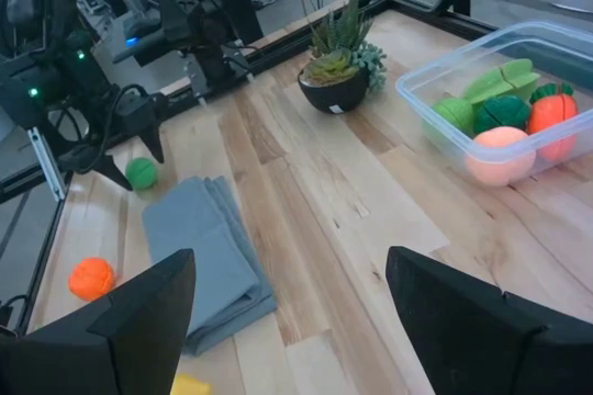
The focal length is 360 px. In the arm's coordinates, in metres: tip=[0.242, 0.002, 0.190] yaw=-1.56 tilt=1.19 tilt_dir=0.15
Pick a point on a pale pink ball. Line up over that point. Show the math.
Pale pink ball: pixel (499, 151)
Spot straight below the gripper: below the image
Error right in the image ≈ 0.148 m
Error up in the image ≈ 0.171 m
Image right, in the arm's axes = (cos(yaw), sin(yaw)) = (cos(-1.56), sin(-1.56)) = (0.011, -1.000)
Image up, in the arm's axes = (-sin(yaw), cos(yaw)) = (1.000, 0.011)
Move = error right × image right + error up × image up = 0.148 × (0.011, -1.000) + 0.171 × (1.000, 0.011) = (0.173, -0.146) m
Target = tip + move = (0.242, 0.002) + (0.173, -0.146) = (0.415, -0.144) m
Length of the move = √(0.173² + (-0.146)²) = 0.226 m
Lined up before the move (within 0.02 m)? 0.226 ≥ 0.02, so no
